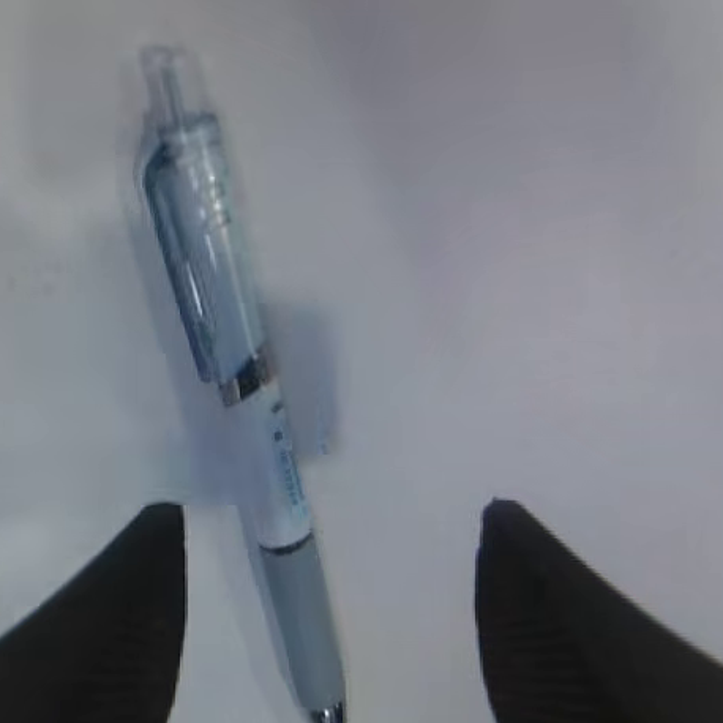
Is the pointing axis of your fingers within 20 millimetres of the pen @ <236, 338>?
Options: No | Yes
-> No
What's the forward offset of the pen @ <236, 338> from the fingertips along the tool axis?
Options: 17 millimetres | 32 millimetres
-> 32 millimetres
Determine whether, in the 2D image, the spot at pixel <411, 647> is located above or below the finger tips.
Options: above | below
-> below
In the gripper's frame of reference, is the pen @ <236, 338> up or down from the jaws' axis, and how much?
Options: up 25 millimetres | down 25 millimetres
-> up 25 millimetres
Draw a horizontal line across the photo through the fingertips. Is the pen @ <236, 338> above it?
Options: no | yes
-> yes
